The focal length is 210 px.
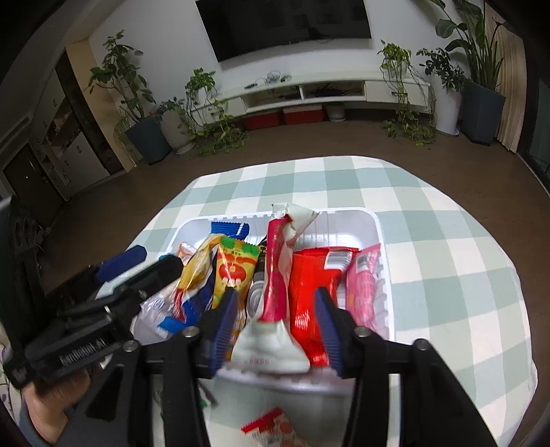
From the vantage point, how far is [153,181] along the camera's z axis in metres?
1.70

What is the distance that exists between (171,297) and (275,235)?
127 mm

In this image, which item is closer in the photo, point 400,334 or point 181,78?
point 400,334

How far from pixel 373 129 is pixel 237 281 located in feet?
5.46

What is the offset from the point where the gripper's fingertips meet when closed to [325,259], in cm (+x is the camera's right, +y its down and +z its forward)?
(4.4, -1.8, 5.7)

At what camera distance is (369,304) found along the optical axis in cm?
15.6

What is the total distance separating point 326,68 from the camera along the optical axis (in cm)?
134.2

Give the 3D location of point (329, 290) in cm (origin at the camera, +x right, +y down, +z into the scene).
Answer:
(4.4, 4.2, 16.2)

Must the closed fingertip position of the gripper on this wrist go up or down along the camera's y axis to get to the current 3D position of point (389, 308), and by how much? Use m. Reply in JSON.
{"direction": "down", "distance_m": 0.023}

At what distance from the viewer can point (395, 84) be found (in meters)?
1.02

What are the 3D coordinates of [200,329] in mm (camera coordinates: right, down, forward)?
(-31, 38, 78)

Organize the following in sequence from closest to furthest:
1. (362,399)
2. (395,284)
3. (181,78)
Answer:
1. (362,399)
2. (395,284)
3. (181,78)

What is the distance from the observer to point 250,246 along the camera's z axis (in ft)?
0.69

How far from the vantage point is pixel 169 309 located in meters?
0.19

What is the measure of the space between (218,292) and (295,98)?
177.2 centimetres

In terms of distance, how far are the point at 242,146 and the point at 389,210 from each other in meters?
1.57

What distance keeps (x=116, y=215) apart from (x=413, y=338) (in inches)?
85.24

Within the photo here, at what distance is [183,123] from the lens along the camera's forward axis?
1678mm

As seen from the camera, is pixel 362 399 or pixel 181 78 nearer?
pixel 362 399

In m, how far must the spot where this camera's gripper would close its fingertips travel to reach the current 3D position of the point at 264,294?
0.03

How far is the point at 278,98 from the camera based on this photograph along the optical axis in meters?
1.56

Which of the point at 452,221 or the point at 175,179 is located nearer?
the point at 452,221

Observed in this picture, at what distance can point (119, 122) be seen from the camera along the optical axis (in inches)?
69.15

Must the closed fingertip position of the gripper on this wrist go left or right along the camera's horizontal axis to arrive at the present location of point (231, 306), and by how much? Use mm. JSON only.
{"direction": "left", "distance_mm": 23}

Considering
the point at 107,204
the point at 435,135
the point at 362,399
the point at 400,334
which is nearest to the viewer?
the point at 362,399

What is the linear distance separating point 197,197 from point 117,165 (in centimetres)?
294.9

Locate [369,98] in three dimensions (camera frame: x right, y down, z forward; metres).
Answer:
(0.692, -1.036, 1.195)
